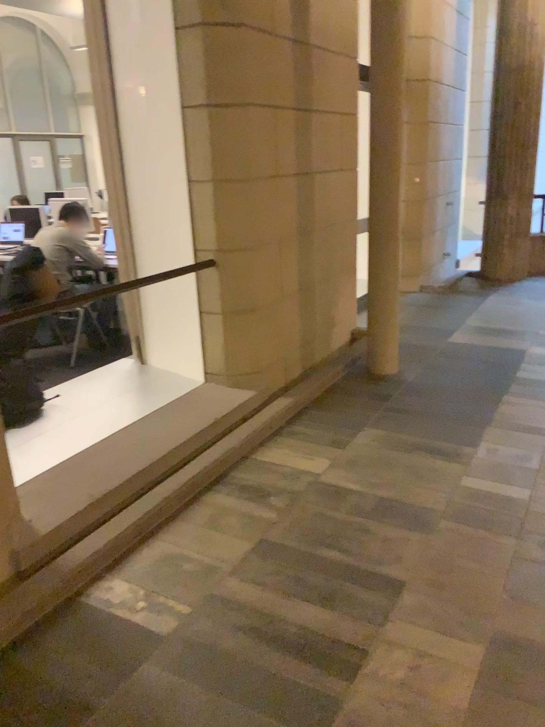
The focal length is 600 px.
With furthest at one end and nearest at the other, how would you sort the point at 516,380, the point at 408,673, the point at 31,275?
the point at 31,275 > the point at 516,380 > the point at 408,673

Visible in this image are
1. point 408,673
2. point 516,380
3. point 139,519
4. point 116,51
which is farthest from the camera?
point 516,380

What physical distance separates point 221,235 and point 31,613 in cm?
220

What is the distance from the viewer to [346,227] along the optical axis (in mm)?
4551

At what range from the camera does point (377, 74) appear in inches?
148

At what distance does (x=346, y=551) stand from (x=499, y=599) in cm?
57

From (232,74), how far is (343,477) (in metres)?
2.23

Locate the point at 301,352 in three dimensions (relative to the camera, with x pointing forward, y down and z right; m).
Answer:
(4.28, -0.02, 0.21)

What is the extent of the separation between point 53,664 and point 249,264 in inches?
95.4

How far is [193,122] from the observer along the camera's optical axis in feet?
11.1

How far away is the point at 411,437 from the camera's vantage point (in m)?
3.26

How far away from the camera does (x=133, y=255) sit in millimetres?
4102

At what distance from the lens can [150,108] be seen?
364cm

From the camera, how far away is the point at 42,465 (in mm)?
2818

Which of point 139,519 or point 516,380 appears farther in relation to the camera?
point 516,380

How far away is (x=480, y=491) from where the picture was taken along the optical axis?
271cm

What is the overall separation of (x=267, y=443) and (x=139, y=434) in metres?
0.68

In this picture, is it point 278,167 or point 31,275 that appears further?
point 31,275

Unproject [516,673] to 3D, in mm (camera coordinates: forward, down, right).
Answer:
(1761, 928, 717)

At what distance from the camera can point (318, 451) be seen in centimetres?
316

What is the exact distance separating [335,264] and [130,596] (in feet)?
9.81

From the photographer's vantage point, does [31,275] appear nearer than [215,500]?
No

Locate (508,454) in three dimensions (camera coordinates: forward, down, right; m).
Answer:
(3.01, 0.49, 1.19)
